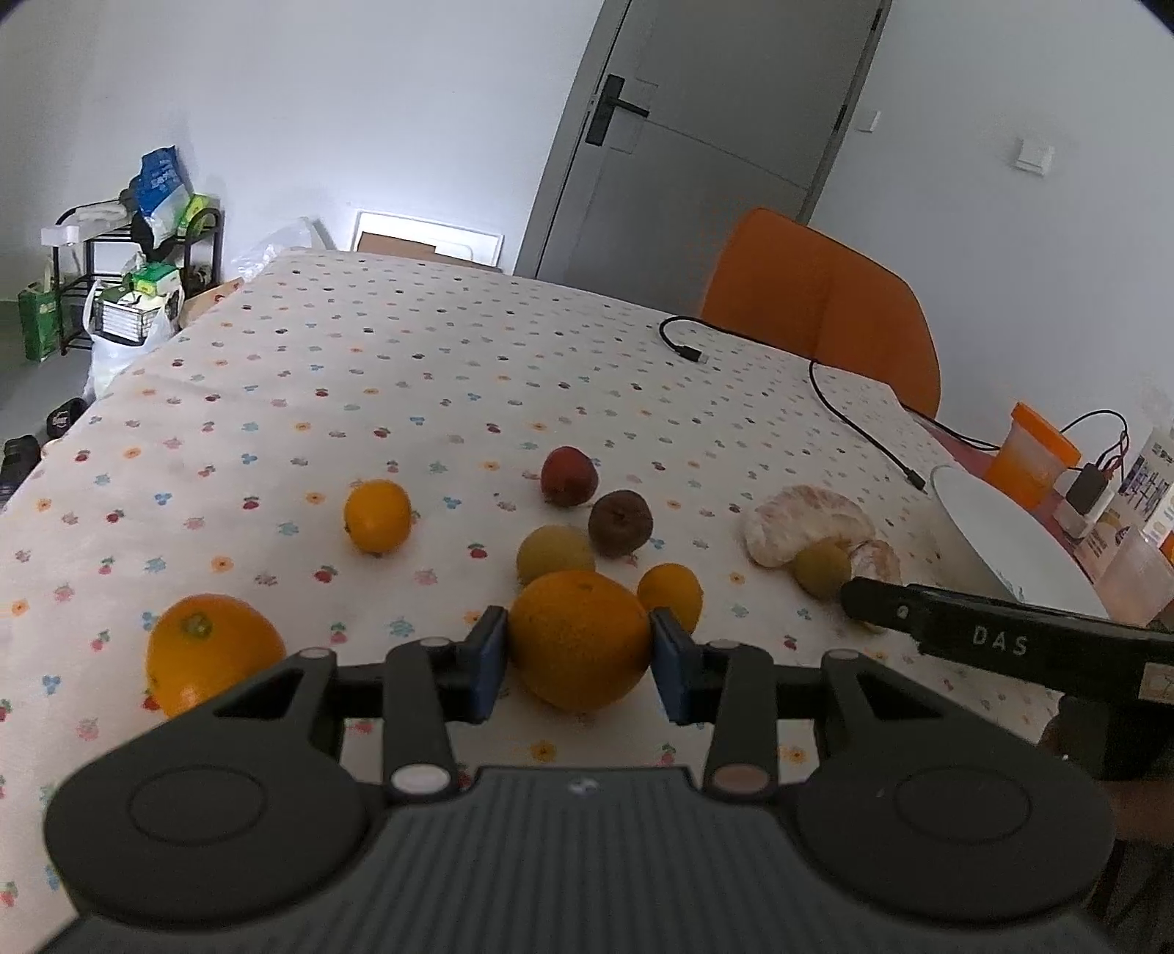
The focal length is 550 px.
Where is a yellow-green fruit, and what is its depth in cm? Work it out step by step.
Pixel: (550, 550)
Endpoints: (516, 560), (591, 543)
Size in pixels = sqrt((591 - 516)^2 + (560 - 543)^2) = 77 px
Actual size ≈ 2.6 cm
Distance = focal length * actual size / size in pixels = 550 * 2.6 / 77 = 18.6 cm
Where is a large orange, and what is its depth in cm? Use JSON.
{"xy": [580, 638], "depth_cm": 13.1}
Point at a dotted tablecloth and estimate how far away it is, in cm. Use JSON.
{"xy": [440, 381], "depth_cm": 28.8}
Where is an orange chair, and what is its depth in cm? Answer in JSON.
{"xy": [822, 315], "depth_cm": 77.7}
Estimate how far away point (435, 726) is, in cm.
7.3
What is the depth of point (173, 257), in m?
1.19
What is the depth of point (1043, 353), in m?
0.78
